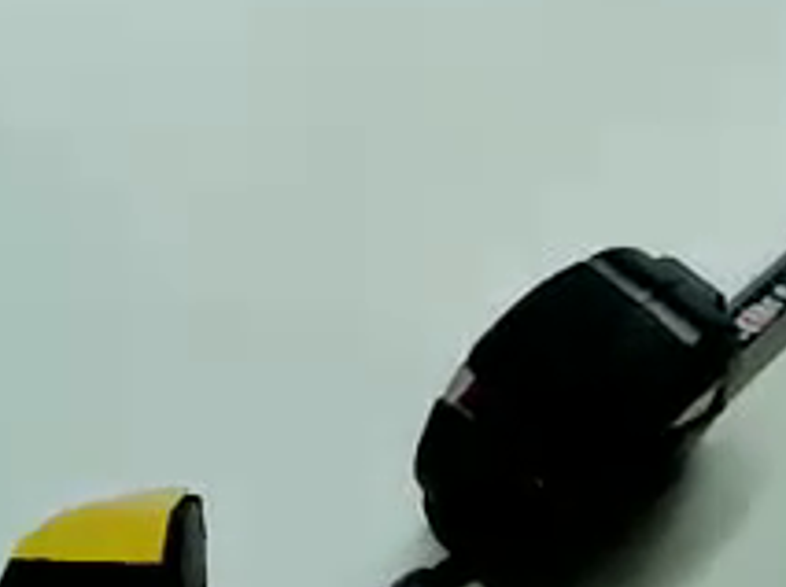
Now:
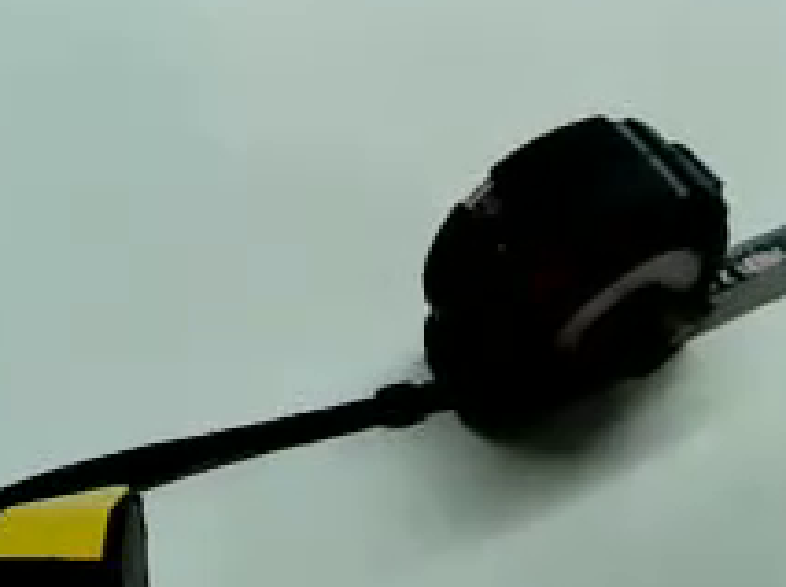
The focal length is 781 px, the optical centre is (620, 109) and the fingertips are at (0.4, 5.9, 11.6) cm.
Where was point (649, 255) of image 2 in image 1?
[673, 415]
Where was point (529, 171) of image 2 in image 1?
[498, 351]
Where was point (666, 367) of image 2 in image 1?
[685, 473]
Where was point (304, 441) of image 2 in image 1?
out of view
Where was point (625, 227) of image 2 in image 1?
[631, 382]
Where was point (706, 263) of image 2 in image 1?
[712, 386]
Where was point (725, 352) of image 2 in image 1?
[739, 432]
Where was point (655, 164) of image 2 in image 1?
[654, 311]
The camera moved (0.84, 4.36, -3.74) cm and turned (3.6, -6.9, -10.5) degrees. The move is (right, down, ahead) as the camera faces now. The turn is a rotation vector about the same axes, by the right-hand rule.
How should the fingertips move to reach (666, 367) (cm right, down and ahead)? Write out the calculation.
Same point in image 1: (685, 473)
Lens distortion: too large to triangulate
Depth ≈ 25.3 cm
Right of the camera ≈ 1.6 cm
Down from the camera ≈ 8.7 cm
Offset = (right, down, depth) - fingertips = (1.6, 8.7, 25.3) - (0.4, 5.9, 11.6) = (1.2, 2.8, 13.7) cm
Is that point where the fingertips would close? no
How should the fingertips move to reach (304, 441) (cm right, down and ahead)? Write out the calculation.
Same point in image 1: out of view, so can't triangulate
Depth ≈ 19.3 cm
Right of the camera ≈ -8.9 cm
Down from the camera ≈ 9.3 cm
Offset = (right, down, depth) - fingertips = (-8.9, 9.3, 19.3) - (0.4, 5.9, 11.6) = (-9.3, 3.4, 7.7) cm
Is that point where the fingertips would close? no
